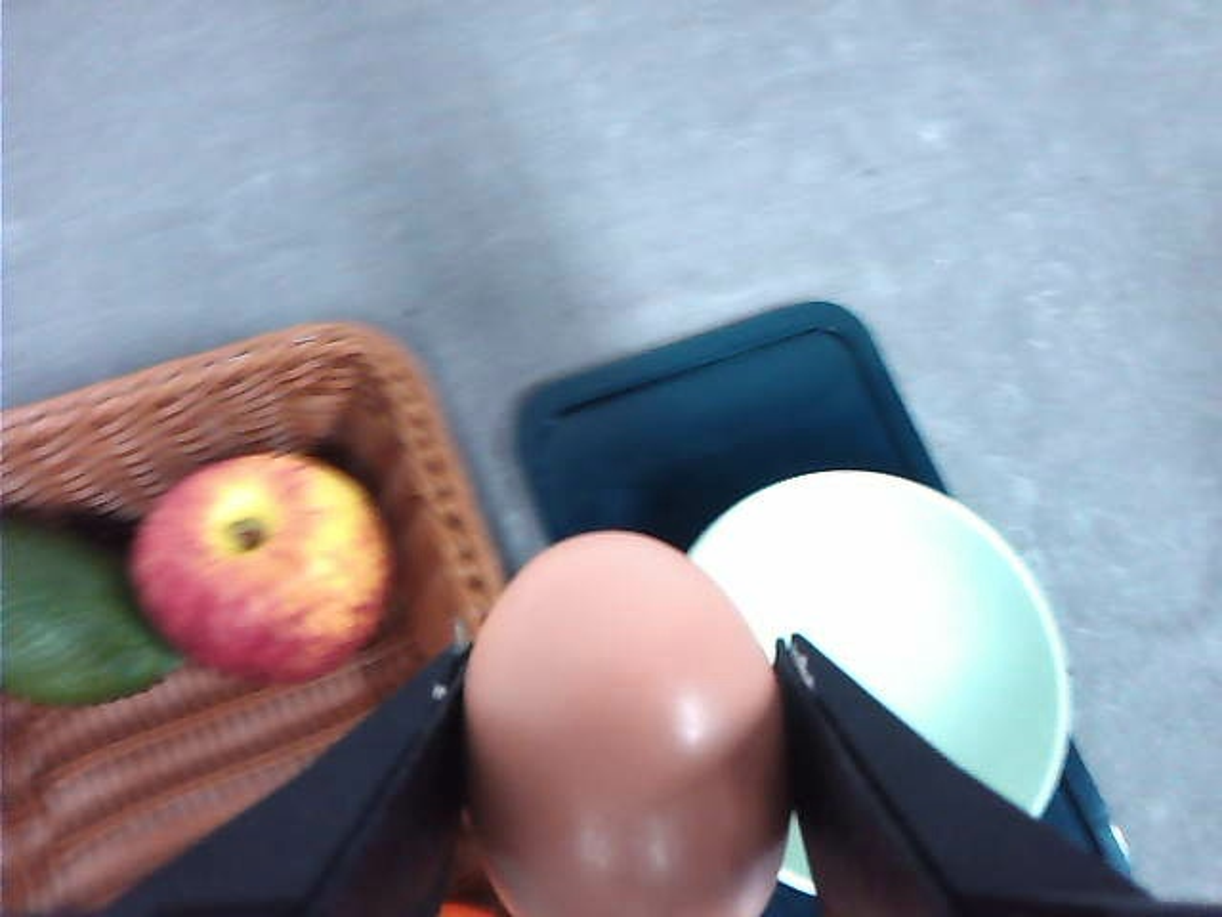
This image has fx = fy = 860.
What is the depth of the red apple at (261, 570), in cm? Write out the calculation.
Physical span ≈ 6.9 cm
Opposite edges: (261, 455), (261, 679)
Apparent span = 679 - 455 = 224 px
Depth = focal length × physical span / apparent span = 860 × 6.9 / 224 = 26.5 cm
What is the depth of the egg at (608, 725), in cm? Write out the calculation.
Physical span ≈ 3.9 cm
Opposite edges: (466, 725), (781, 725)
Apparent span = 781 - 466 = 315 px
Depth = focal length × physical span / apparent span = 860 × 3.9 / 315 = 10.6 cm
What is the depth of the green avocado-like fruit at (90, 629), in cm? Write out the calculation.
Physical span ≈ 4.9 cm
Opposite edges: (90, 543), (90, 702)
Apparent span = 702 - 543 = 159 px
Depth = focal length × physical span / apparent span = 860 × 4.9 / 159 = 26.5 cm
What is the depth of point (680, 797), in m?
0.10
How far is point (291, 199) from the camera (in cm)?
38.1
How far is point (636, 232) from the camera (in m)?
0.40
